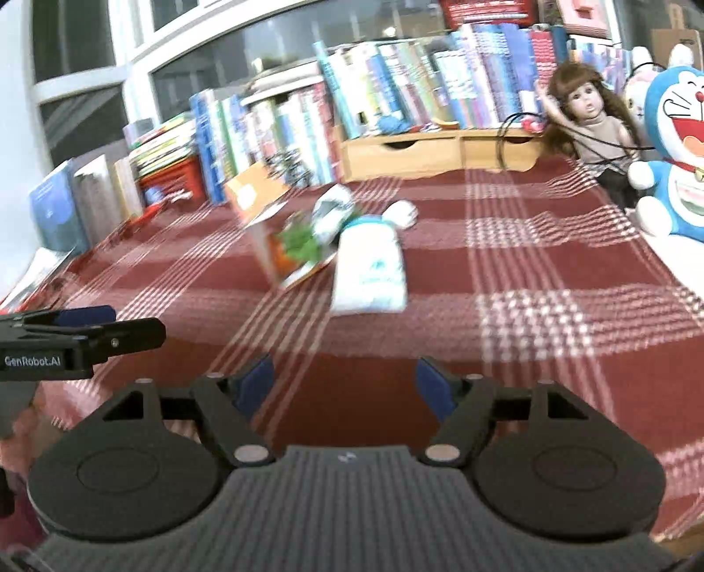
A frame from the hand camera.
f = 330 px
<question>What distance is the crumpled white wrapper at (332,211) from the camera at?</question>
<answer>32.5 centimeters</answer>
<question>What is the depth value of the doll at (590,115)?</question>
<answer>37.9 centimeters</answer>
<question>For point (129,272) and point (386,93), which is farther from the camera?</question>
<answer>Point (386,93)</answer>
